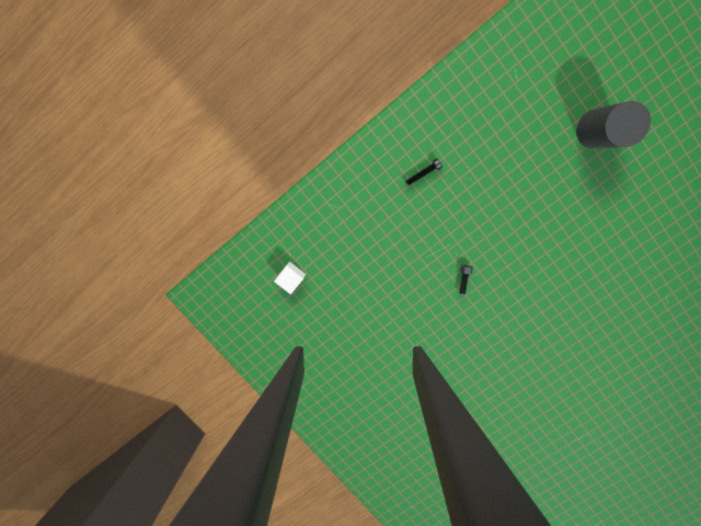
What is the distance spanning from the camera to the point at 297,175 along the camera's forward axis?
1.244m

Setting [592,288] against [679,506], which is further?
[679,506]

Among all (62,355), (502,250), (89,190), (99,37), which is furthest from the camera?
(62,355)

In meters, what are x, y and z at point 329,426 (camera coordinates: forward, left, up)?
(0.409, 0.021, -0.163)

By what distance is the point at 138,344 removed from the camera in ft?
4.591

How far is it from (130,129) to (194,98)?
0.718 feet

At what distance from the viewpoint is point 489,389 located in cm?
39.3

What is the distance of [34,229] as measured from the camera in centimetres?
131.4

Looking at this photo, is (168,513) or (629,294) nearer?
(629,294)

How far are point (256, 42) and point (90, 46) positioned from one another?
0.480 m

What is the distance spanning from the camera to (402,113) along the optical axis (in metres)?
0.336

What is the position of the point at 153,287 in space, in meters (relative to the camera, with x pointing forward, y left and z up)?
(1.347, 0.644, -0.081)

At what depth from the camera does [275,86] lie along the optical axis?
3.886 feet

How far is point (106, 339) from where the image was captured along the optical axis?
1399 millimetres

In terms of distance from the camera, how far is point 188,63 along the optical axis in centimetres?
117.8

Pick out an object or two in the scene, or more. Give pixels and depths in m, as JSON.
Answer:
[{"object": "bolt", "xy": [466, 273], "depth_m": 0.357}, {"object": "cylinder", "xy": [613, 125], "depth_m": 0.293}, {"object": "cube", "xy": [289, 277], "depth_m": 0.354}]

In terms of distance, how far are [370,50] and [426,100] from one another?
942mm

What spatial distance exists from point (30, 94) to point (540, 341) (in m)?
1.508
